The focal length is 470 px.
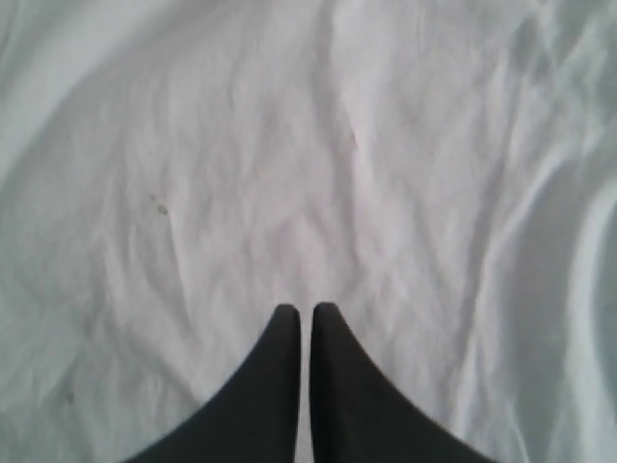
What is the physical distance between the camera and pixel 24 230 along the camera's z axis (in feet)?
0.81

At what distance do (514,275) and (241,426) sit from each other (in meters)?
0.14

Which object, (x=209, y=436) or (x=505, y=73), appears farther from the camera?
(x=505, y=73)

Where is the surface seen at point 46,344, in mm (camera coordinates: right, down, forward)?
(-135, 69, 249)

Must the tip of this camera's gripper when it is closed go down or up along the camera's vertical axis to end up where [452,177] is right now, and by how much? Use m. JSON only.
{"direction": "up", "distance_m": 0.046}

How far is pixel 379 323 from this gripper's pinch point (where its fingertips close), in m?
0.08

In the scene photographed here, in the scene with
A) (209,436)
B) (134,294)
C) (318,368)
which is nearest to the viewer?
(209,436)

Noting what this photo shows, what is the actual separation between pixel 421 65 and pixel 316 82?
4.2 centimetres

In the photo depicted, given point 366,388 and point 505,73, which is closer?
point 366,388

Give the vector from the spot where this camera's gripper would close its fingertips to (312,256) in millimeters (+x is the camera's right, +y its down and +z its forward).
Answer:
(3, -13, 83)

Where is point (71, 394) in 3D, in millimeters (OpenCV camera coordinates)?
(-120, 93, 246)

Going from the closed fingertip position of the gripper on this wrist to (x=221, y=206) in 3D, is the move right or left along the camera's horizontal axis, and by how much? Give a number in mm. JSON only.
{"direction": "left", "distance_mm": 38}

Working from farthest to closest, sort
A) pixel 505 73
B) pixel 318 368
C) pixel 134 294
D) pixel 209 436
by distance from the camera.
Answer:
pixel 134 294 → pixel 505 73 → pixel 318 368 → pixel 209 436

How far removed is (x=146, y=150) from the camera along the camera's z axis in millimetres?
222

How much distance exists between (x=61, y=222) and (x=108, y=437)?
11.0cm

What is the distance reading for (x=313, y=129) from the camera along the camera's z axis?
0.653ft

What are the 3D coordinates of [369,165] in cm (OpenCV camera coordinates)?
(2.6, -1.9, 19.4)

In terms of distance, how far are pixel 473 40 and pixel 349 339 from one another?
0.13 m

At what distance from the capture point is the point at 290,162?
0.20m

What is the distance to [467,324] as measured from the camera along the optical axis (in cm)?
18.7

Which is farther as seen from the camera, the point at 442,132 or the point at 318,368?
the point at 442,132

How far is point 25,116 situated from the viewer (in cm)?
24.1

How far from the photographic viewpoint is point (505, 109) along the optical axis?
181 mm

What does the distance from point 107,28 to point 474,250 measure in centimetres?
19.1

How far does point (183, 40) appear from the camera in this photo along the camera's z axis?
0.21 meters

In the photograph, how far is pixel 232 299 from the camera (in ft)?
0.70
